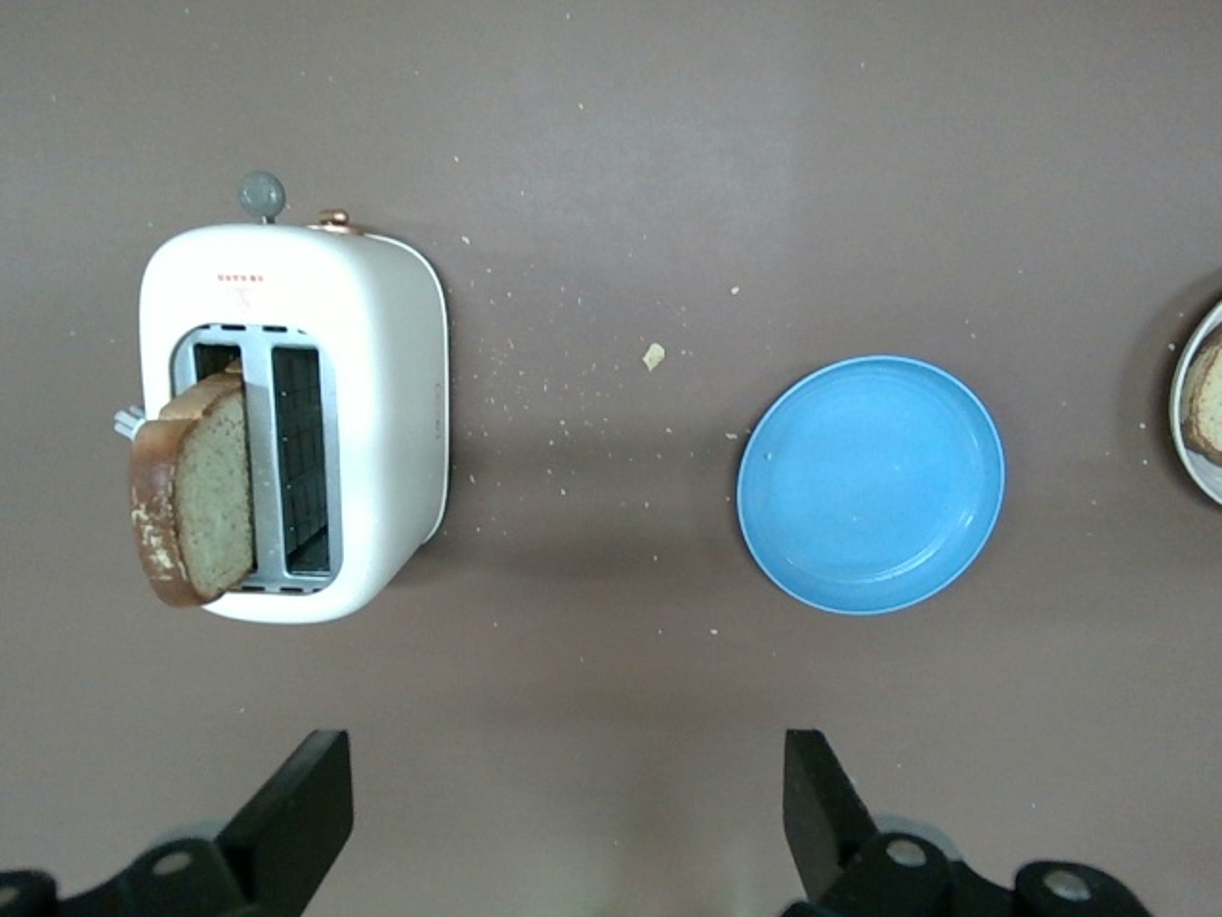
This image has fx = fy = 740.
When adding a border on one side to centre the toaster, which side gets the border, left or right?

left

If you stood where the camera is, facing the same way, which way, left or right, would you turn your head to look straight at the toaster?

left

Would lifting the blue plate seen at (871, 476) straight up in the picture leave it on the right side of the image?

yes

